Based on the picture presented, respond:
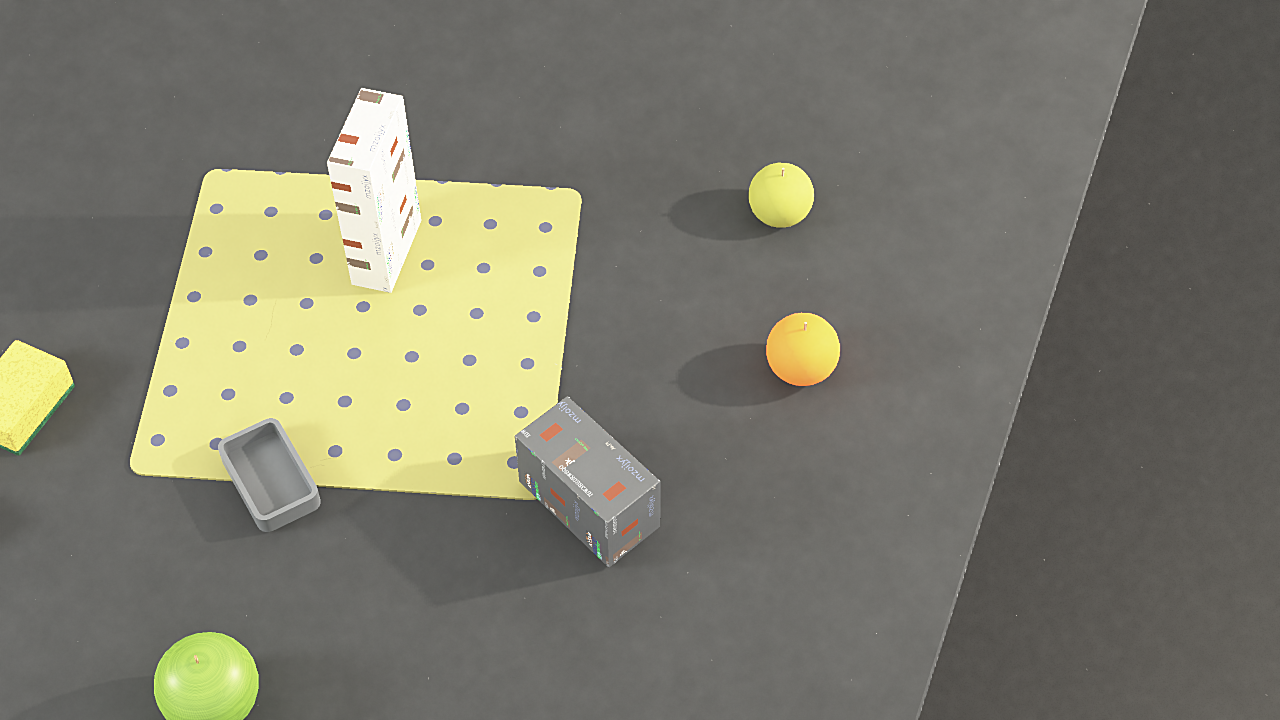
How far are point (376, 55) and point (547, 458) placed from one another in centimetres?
58.0

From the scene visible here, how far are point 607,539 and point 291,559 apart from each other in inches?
10.96

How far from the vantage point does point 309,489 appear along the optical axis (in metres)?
1.772

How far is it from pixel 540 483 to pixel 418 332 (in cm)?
22.4

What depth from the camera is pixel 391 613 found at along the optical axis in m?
1.710

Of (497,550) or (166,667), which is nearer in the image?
(166,667)

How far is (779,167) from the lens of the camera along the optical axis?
6.291ft

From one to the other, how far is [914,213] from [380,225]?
0.518 metres

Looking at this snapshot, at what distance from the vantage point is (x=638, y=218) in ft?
6.413

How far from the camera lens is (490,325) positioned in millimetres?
1879

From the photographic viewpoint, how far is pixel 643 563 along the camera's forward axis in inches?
68.35

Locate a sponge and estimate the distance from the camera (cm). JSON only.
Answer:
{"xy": [29, 393], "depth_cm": 179.2}

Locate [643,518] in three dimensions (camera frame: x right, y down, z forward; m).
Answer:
(0.003, 0.135, 1.716)

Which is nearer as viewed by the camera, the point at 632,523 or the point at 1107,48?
the point at 632,523

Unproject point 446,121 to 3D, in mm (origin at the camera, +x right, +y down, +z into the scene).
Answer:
(-194, -239, 2028)

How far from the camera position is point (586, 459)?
67.08 inches

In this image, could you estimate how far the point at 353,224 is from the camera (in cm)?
182.7

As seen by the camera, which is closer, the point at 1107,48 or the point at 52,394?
the point at 52,394
